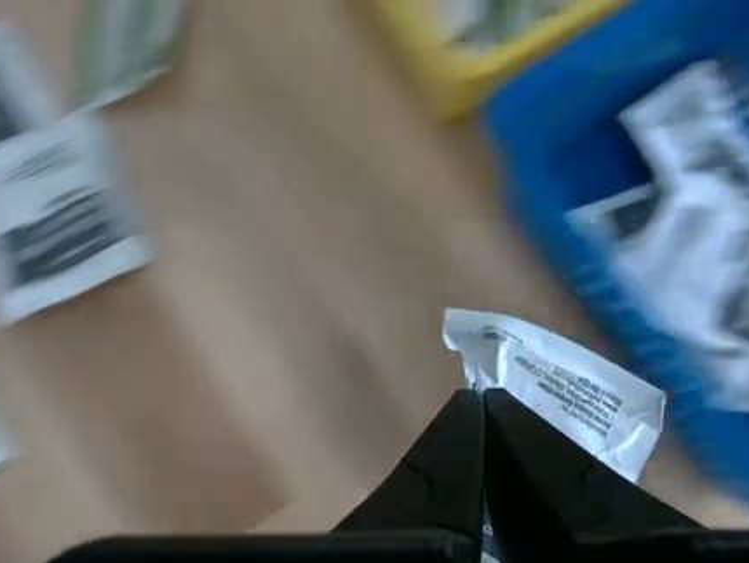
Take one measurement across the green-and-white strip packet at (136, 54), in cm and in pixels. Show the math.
Actual span: about 3.0 cm
Edges: (77, 54), (169, 54)
Span in the image = 169 - 77 = 92 px
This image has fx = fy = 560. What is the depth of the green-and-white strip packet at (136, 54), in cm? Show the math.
Depth = focal length * actual span / span in the image = 560 * 3.0 / 92 = 18.3 cm
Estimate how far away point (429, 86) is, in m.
0.182
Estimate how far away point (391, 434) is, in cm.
18.0
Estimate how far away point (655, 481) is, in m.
0.187
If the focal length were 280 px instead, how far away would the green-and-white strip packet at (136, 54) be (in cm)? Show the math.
Depth = focal length * actual span / span in the image = 280 * 3.0 / 92 = 9.1 cm
